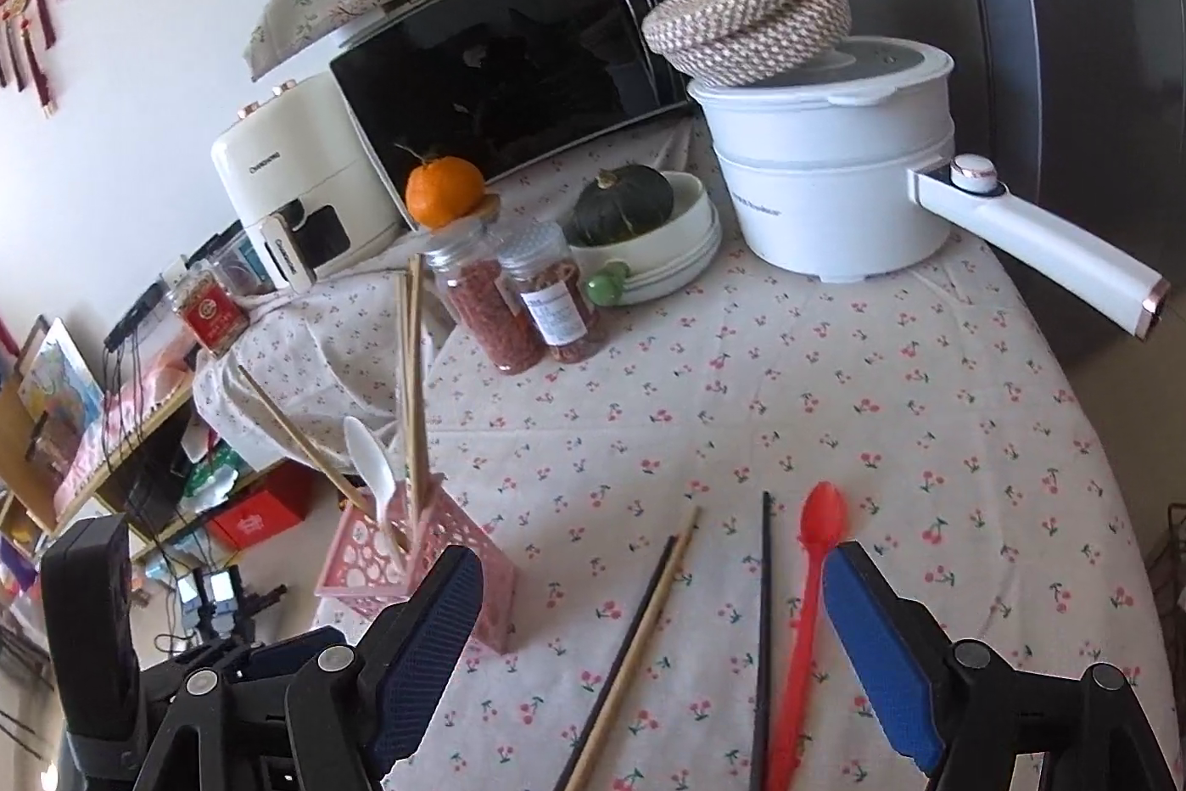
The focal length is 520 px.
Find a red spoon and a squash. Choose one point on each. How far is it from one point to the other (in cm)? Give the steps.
Red spoon: pixel (809, 630), depth: about 24.6 cm
Squash: pixel (651, 222), depth: about 46.2 cm
Difference across the image: about 29.9 cm
Depth difference = 46.2 - 24.6 = 21.6 cm
Total distance = sqrt(difference across the image^2 + depth difference^2) = sqrt(29.9^2 + 21.6^2) = 36.9 cm
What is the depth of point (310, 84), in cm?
47.5
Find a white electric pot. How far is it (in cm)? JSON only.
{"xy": [830, 188], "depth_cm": 35.6}
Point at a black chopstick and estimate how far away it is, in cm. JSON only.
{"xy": [763, 680], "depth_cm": 23.6}
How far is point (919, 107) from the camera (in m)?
0.300
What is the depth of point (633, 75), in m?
0.527
